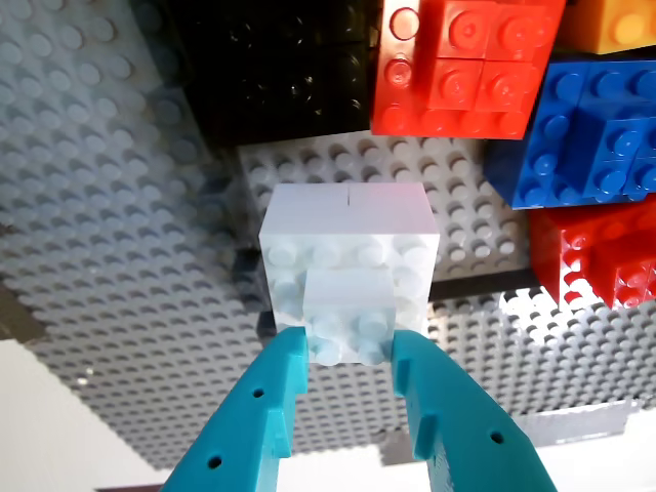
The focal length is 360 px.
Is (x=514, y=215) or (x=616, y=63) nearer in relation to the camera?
(x=616, y=63)

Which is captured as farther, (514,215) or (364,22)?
(514,215)

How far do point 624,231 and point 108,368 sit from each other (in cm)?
18.1

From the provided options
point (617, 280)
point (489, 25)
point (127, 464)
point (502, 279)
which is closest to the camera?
point (489, 25)

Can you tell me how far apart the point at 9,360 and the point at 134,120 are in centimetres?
12.7

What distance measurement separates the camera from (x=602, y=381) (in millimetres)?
163

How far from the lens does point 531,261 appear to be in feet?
0.381

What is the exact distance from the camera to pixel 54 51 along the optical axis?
80 millimetres

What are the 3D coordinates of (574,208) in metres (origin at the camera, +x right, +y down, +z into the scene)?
(0.061, -0.009, 0.091)

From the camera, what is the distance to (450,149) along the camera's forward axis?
0.314 ft

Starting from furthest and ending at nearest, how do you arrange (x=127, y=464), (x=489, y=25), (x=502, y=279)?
1. (x=127, y=464)
2. (x=502, y=279)
3. (x=489, y=25)

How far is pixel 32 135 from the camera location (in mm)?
91

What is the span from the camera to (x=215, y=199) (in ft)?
0.270

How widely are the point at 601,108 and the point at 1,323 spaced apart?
0.622 ft

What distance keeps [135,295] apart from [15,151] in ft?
0.177

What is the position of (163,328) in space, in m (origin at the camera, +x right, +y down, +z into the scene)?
(-0.063, 0.031, 0.132)

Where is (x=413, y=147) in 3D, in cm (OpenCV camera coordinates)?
(2.1, -2.6, 9.5)

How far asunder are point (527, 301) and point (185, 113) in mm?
113

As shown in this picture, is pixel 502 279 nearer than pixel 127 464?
Yes

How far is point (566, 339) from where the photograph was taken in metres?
0.143

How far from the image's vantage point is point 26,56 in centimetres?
8.1

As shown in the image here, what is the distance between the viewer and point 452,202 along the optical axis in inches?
4.14

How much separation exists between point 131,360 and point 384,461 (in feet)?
0.485
